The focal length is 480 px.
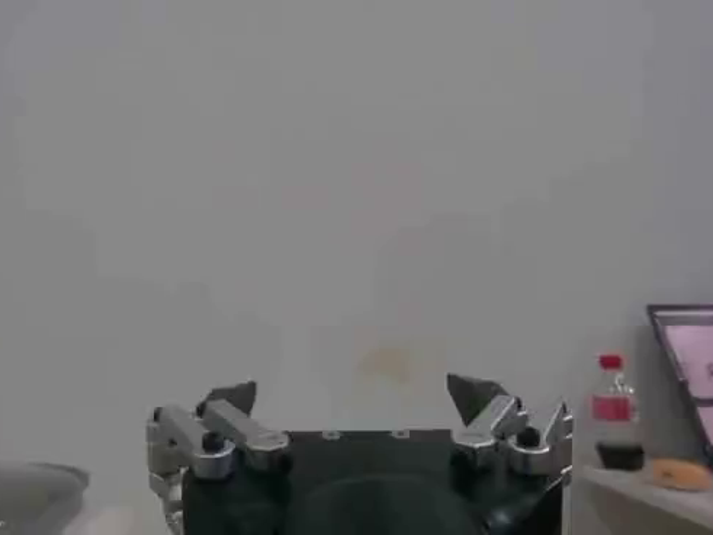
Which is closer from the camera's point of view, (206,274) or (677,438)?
(206,274)

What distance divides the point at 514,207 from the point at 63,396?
77.4 centimetres

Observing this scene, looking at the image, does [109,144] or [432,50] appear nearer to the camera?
[109,144]

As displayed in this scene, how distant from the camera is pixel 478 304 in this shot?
81.1 centimetres

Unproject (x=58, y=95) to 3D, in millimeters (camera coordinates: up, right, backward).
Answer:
(257, -444, -680)

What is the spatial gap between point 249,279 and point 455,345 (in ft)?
1.17

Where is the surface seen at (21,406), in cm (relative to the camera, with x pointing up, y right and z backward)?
(-19.4, -47.1, -63.2)

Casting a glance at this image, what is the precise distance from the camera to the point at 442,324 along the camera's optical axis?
796 millimetres

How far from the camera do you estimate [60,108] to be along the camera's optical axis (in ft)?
2.23

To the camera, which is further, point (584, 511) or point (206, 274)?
point (584, 511)

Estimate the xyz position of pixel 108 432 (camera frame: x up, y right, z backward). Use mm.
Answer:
(-240, -362, -665)

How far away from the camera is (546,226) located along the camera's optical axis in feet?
2.78

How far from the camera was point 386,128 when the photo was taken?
2.608 ft

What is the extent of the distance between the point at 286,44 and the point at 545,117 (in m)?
0.47

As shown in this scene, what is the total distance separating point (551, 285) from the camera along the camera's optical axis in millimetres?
842

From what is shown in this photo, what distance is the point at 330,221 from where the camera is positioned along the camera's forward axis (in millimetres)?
765

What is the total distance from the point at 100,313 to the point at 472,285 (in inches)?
23.15

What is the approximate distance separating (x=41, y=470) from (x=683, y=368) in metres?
0.93

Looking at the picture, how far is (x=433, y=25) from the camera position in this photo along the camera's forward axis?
82.5cm

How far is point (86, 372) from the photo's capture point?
2.168ft

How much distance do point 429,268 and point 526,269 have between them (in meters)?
0.18
